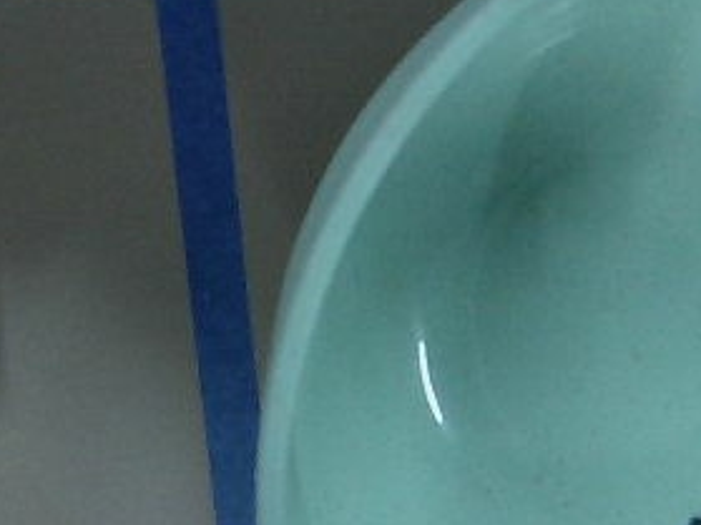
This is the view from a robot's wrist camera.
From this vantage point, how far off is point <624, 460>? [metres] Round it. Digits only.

0.21

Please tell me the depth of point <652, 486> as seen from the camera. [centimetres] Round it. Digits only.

21

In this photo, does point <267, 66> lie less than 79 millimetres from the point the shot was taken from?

No

